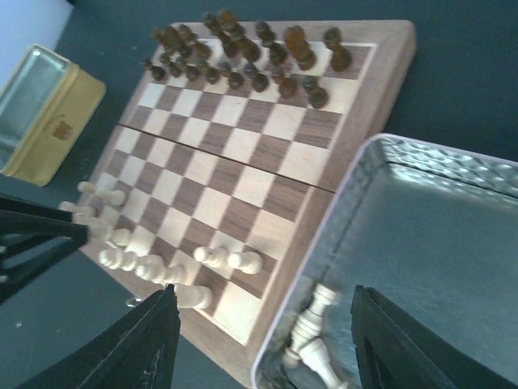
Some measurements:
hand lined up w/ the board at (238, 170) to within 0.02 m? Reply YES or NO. NO
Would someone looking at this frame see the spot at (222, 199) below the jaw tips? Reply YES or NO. NO.
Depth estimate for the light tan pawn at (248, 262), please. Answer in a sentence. It's about 0.218 m away.
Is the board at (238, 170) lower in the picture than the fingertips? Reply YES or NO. NO.
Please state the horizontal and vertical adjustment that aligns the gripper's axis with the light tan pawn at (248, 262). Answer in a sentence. Move 0.009 m left and 0.065 m down.
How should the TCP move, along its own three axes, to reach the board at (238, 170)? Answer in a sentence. You'd move 0.021 m left, 0.026 m down and 0.176 m forward.
